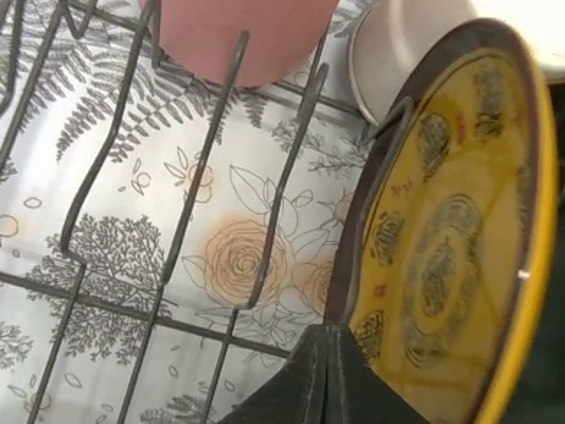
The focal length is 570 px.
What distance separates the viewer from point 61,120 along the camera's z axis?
25.1cm

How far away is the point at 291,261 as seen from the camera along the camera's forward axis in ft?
0.846

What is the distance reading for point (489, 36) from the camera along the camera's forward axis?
0.477 ft

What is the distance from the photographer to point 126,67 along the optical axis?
25.9 cm

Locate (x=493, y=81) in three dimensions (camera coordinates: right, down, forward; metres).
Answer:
(0.053, -0.033, 0.140)

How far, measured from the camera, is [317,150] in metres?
0.268

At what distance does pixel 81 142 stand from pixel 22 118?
0.080 feet

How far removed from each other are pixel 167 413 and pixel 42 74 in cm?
15.2

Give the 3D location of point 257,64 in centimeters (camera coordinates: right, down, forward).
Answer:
(-0.9, -5.5, 21.8)

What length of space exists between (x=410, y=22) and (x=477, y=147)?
0.239 ft

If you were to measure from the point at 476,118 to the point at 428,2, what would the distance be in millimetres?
56

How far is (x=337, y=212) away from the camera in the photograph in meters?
0.265

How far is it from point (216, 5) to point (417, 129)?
73mm

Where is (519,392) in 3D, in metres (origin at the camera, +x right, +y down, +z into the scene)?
(0.079, 0.060, 0.178)

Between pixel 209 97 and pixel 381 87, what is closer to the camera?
pixel 381 87

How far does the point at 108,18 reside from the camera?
0.854 feet

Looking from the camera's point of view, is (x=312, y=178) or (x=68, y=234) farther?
(x=312, y=178)

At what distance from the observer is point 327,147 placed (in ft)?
0.883

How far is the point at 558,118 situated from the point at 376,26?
7.7 cm

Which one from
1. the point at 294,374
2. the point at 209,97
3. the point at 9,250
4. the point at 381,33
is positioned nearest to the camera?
the point at 294,374

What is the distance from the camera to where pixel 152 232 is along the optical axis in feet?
0.819

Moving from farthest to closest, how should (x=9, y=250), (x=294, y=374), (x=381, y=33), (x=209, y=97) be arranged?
(x=209, y=97) → (x=9, y=250) → (x=381, y=33) → (x=294, y=374)

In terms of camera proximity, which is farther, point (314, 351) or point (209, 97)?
point (209, 97)
